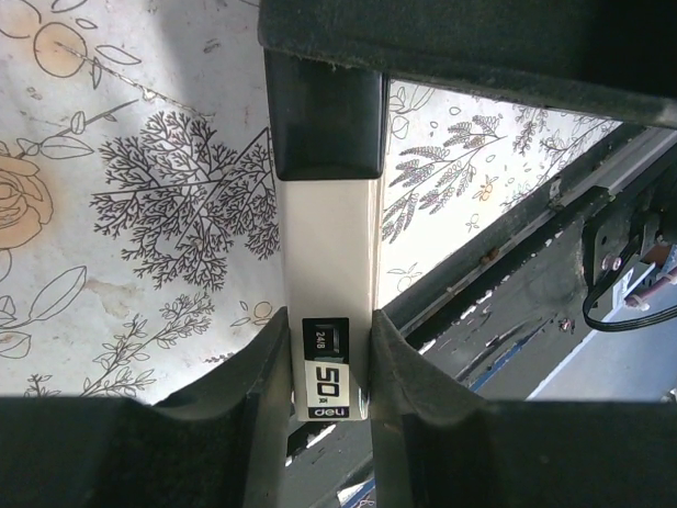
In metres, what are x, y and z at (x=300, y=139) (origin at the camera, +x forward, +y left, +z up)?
(0.098, 0.009, 0.026)

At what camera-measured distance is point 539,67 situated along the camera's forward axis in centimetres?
8.0

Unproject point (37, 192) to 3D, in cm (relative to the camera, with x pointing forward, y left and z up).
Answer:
(11.4, 8.1, 1.7)

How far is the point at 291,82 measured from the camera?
0.304ft

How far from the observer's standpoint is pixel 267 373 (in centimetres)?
8.9

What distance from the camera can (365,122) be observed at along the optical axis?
9.6 cm

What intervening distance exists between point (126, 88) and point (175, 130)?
0.016 metres

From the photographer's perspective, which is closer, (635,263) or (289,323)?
(289,323)

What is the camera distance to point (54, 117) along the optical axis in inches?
4.39

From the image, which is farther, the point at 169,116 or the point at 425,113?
the point at 425,113

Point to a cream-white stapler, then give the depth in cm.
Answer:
[327, 257], 11.1 cm

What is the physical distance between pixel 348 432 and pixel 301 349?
11.7cm

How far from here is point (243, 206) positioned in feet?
0.486

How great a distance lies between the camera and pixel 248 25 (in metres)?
0.131

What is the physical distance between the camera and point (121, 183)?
12.5 cm

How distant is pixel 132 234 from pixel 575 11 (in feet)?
0.411

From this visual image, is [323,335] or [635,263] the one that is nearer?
[323,335]

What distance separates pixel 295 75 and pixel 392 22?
0.076 feet
